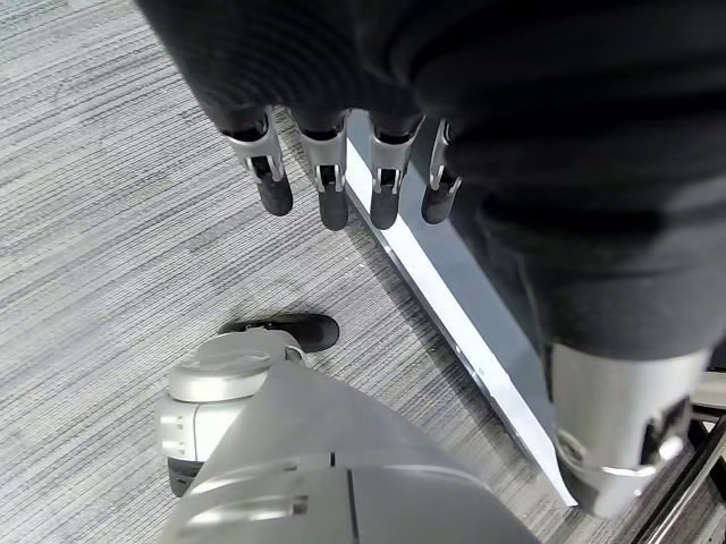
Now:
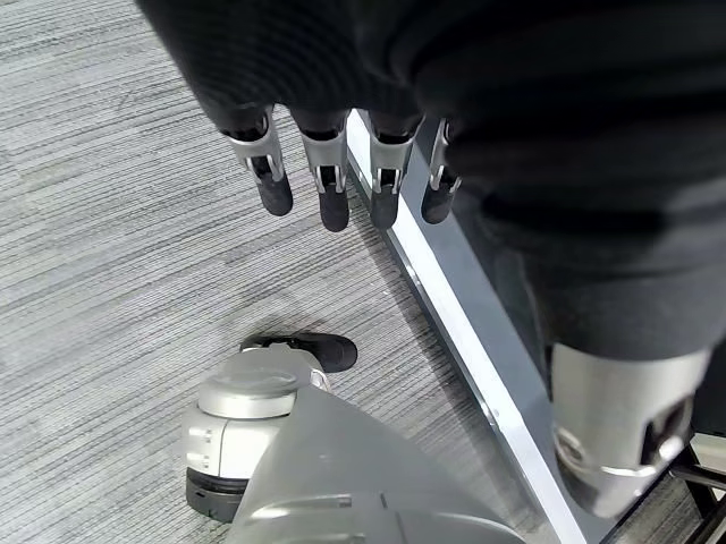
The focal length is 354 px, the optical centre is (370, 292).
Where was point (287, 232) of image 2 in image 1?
[252, 213]
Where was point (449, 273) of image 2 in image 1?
[421, 237]
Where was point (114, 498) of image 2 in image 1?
[110, 498]
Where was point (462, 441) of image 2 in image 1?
[453, 403]
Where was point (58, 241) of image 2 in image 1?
[11, 248]
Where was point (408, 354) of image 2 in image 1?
[392, 324]
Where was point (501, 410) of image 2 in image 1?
[487, 370]
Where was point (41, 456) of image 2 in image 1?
[29, 466]
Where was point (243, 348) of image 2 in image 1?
[218, 335]
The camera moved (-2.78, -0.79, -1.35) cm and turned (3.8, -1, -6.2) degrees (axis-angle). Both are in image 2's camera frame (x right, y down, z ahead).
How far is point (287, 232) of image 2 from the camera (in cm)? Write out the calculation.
Match in image 1: (252, 213)
Lens distortion: small
Without the rotation = (252, 213) rotated by (-3.8, 1, 6.2) degrees = (268, 226)
Parallax in x = 268 - 287 = -19 px
Pixels from centre = 268 - 370 = -102 px
Depth = (focal length * move right - pixels from centre * move ahead) / parallax = (354 * (-2.78) - (-102) * (-1.35)) / (-19) = (-984.12 - 137.7) / (-19) = -1121.82 / (-19) = 59.0 cm
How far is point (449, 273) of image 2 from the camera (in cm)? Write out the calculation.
Match in image 1: (421, 237)
Lens distortion: small
Without the rotation = (421, 237) rotated by (-3.8, 1, 6.2) degrees = (431, 267)
Parallax in x = 431 - 449 = -18 px
Pixels from centre = 431 - 370 = 61 px
Depth = (focal length * move right - pixels from centre * move ahead) / parallax = (354 * (-2.78) - 61 * (-1.35)) / (-18) = (-984.12 - (-82.35)) / (-18) = -901.77 / (-18) = 50.1 cm
